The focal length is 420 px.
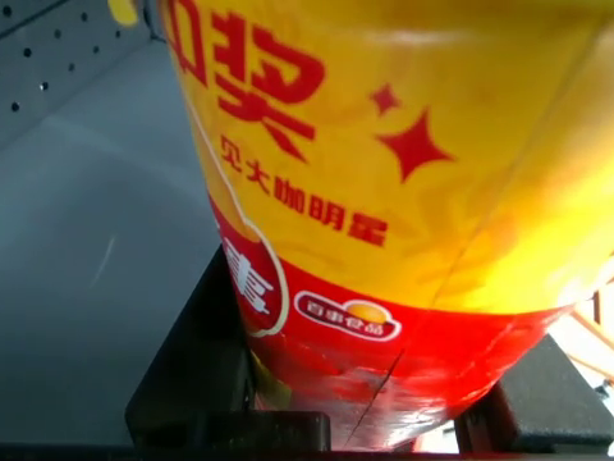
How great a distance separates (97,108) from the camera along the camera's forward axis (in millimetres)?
296

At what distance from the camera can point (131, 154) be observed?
0.905ft

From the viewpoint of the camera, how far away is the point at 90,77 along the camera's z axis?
308 mm

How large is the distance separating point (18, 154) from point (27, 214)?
0.051 m

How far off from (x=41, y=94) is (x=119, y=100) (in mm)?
48

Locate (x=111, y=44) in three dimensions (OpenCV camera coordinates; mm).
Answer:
(-147, -140, 316)

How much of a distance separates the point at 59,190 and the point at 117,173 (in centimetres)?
3.4

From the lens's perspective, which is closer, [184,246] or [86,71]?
[184,246]

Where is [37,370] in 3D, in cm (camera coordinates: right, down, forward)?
(-12.6, 6.6, 19.4)

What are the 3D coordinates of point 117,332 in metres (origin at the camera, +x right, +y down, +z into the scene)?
(-0.095, 0.051, 0.209)

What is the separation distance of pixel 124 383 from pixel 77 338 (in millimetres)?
34

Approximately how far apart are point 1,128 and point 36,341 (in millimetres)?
145

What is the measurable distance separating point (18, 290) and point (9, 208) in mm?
57

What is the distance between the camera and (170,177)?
10.56 inches

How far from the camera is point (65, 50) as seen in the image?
28.4cm

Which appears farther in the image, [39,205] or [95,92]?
[95,92]

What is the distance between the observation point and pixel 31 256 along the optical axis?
227 mm

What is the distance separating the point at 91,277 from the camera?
223 millimetres

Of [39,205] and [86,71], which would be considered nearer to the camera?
[39,205]

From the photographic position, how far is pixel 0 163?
0.853 ft

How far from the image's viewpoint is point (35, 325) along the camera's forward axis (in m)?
0.206
